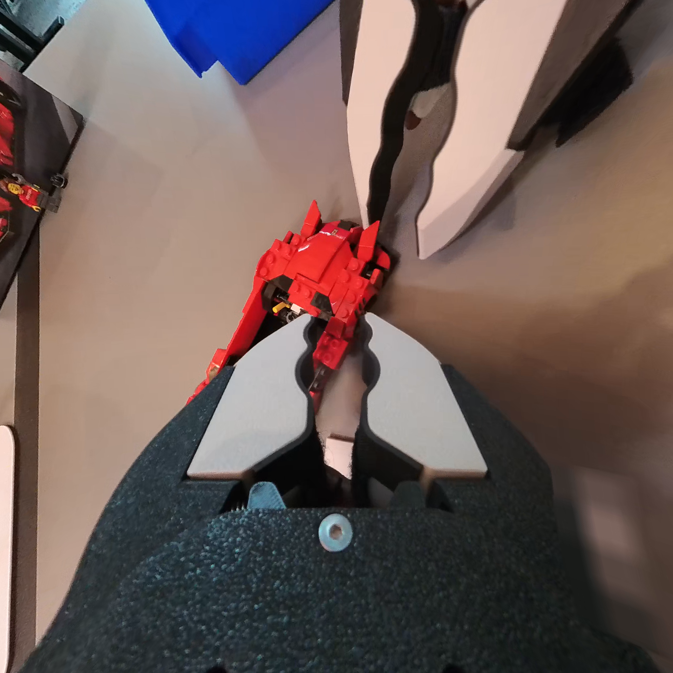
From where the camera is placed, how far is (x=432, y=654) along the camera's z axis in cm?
3.8

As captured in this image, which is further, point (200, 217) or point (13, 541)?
point (13, 541)

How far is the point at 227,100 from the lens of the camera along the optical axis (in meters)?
0.231

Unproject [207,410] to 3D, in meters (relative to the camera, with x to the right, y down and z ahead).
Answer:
(-0.036, 0.021, 0.079)

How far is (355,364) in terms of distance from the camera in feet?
0.527

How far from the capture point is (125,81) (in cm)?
29.6

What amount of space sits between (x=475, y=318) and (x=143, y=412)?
24.6 cm

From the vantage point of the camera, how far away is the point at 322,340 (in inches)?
5.69

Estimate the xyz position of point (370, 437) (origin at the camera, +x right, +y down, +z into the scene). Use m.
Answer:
(0.008, 0.025, 0.071)

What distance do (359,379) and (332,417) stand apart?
2.7 cm

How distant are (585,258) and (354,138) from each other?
0.383ft

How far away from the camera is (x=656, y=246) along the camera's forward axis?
0.117 m

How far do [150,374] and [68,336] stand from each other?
0.129m

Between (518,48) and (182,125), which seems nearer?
(518,48)

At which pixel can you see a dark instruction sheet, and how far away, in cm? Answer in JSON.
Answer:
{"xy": [33, 138], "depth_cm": 29.2}

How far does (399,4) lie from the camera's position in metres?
0.096

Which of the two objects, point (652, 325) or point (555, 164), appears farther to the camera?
point (555, 164)

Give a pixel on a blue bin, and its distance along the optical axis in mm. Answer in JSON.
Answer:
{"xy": [236, 36], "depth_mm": 194}

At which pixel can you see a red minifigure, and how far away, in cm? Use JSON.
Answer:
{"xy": [25, 193], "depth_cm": 29.3}

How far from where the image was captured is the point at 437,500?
2.44 inches
